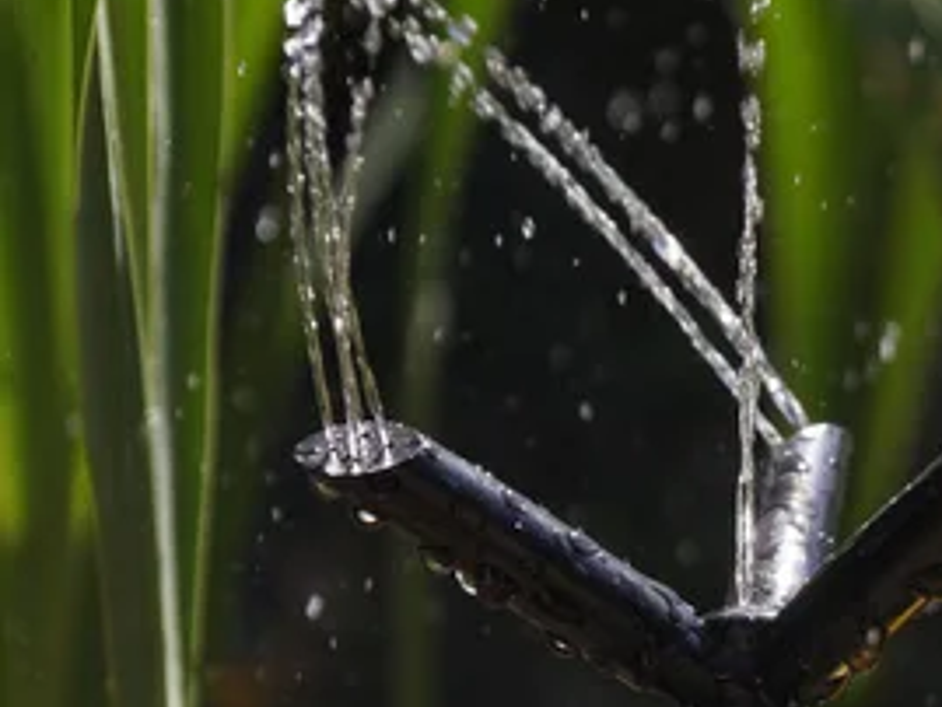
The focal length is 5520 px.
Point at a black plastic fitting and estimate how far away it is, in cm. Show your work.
Position in the image: (520, 558)
Endpoints: (316, 435), (716, 684)
Apparent span = √((716 - 316)² + (684 - 435)²) = 471 px
True span ≈ 5.8 cm
Depth = focal length · true span / apparent span = 5520 · 5.8 / 471 = 68.0 cm
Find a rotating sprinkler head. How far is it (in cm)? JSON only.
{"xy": [789, 565], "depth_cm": 73.2}
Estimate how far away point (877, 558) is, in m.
0.680
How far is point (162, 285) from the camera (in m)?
1.048
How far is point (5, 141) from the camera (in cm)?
103.8
